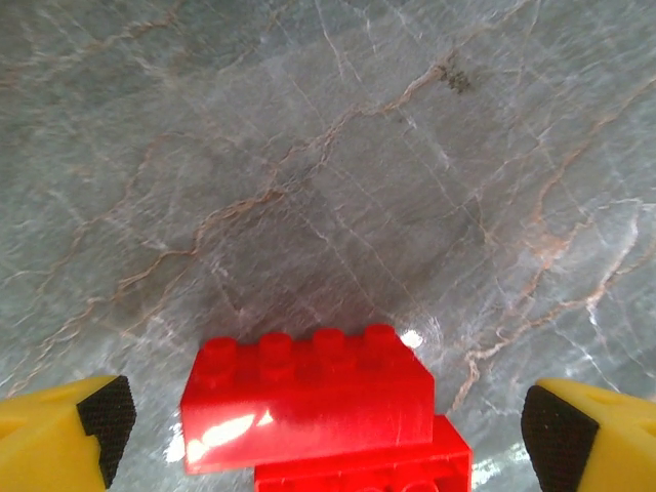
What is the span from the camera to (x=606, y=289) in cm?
14.2

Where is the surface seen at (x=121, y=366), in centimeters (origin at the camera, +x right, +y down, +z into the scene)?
(-6.1, 3.6, 12.1)

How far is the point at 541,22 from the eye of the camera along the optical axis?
122mm

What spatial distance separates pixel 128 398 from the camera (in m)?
0.092

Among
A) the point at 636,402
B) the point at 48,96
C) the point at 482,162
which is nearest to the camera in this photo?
the point at 636,402

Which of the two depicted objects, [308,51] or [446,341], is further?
[446,341]

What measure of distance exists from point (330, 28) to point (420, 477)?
0.437ft

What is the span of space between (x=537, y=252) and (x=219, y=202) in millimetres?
105

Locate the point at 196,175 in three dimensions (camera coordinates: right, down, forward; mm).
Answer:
(-36, -20, 115)

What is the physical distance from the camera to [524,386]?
14.4 centimetres

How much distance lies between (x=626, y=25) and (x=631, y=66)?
0.041 ft

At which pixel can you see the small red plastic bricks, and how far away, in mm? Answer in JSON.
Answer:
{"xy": [308, 395], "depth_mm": 98}

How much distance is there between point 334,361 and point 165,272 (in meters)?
0.056

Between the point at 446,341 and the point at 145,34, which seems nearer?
the point at 145,34

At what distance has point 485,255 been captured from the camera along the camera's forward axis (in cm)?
13.3

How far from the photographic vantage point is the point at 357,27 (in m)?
0.114

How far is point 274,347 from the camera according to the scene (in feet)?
0.371

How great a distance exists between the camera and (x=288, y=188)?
0.119 m
